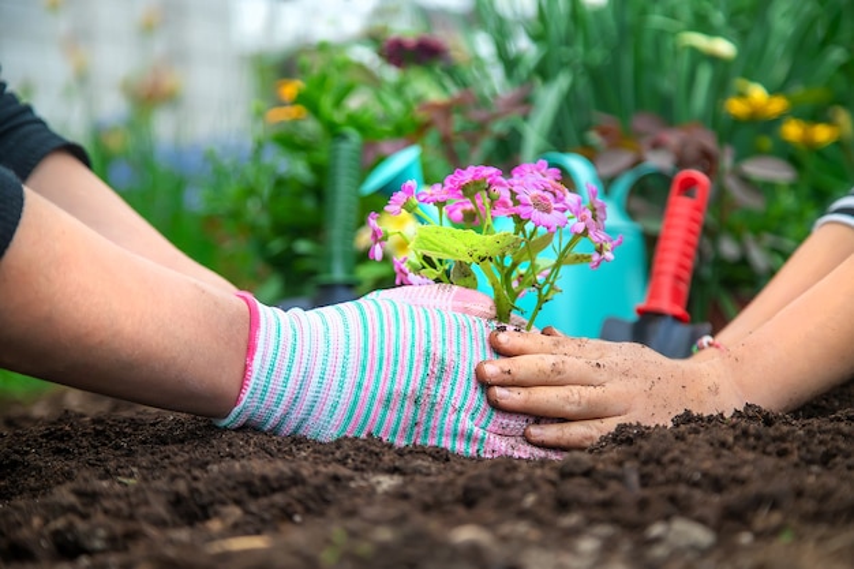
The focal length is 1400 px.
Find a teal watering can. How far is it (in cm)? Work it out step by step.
Pixel: (577, 279)
Edges: (386, 158), (645, 287)
Apparent size = sqrt((645 - 386)**2 + (287 - 158)**2) = 289 px
Physical size ~ 23.2 cm
Depth = focal length * physical size / apparent size = 1400 * 23.2 / 289 = 112.4 cm
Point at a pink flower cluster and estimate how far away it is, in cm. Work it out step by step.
Pixel: (502, 201)
Edges: (369, 217), (603, 203)
Apparent size = sqrt((603 - 369)**2 + (217 - 203)**2) = 234 px
Physical size ~ 14.2 cm
Depth = focal length * physical size / apparent size = 1400 * 14.2 / 234 = 85.0 cm
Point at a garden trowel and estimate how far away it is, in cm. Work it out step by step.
Pixel: (670, 274)
Edges: (652, 348), (696, 171)
Apparent size = sqrt((696 - 652)**2 + (348 - 171)**2) = 182 px
Physical size ~ 13.3 cm
Depth = focal length * physical size / apparent size = 1400 * 13.3 / 182 = 102.3 cm
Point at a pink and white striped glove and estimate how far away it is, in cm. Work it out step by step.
Pixel: (381, 373)
Edges: (247, 359), (561, 452)
Apparent size = sqrt((561 - 247)**2 + (452 - 359)**2) = 327 px
Physical size ~ 18.9 cm
Depth = focal length * physical size / apparent size = 1400 * 18.9 / 327 = 80.9 cm
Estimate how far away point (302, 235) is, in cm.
141.2
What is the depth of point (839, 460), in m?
0.71
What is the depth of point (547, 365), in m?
0.81
